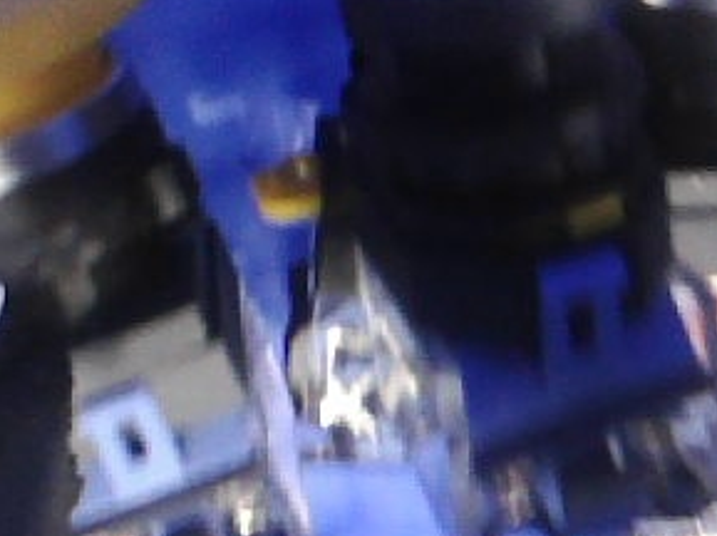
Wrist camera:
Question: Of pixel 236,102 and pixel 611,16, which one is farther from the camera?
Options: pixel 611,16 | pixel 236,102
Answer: pixel 236,102

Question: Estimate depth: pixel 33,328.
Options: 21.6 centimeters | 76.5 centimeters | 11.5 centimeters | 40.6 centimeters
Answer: 11.5 centimeters

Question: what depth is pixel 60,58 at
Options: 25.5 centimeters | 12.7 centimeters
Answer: 12.7 centimeters

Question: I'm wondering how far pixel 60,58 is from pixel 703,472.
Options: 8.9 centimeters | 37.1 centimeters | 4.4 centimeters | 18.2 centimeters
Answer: 8.9 centimeters

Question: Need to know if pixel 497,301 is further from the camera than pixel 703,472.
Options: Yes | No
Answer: No

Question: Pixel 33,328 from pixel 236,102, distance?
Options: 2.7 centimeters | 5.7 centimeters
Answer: 5.7 centimeters

